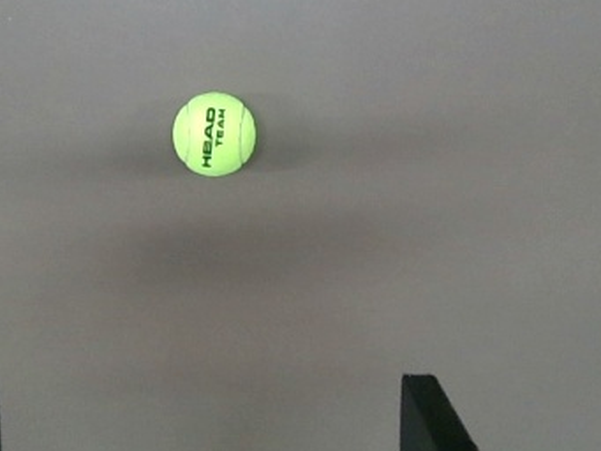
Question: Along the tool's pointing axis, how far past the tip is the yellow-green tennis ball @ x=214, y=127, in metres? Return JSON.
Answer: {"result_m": 0.359}

